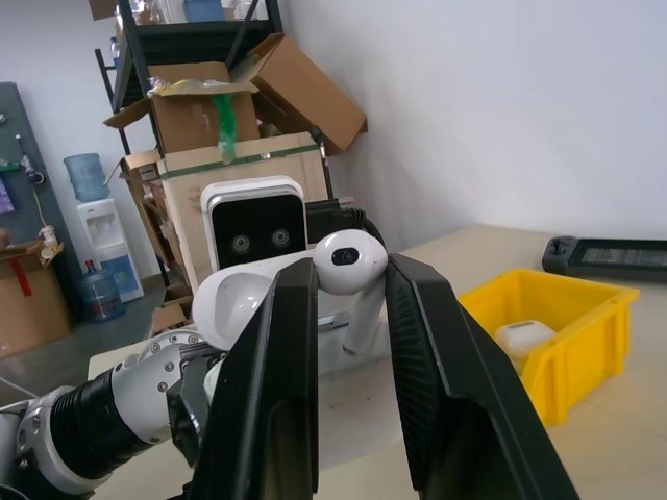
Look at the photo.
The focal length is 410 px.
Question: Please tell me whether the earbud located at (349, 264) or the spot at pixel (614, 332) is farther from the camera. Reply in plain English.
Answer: The spot at pixel (614, 332) is the farther one.

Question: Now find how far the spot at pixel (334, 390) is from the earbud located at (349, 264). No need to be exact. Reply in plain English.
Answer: My estimate is 33 mm.

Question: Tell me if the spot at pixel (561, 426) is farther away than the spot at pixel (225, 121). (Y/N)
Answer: N

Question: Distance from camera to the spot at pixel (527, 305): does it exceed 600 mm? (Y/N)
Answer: N

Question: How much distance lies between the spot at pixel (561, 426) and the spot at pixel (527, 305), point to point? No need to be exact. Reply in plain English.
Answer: Approximately 147 mm.

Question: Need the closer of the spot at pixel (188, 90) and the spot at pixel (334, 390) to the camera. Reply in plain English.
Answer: That's the spot at pixel (334, 390).

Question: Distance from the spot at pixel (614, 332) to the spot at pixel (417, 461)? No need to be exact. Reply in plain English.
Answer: approx 366 mm

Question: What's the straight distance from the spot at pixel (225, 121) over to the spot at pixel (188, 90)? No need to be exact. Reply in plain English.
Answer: ~122 mm

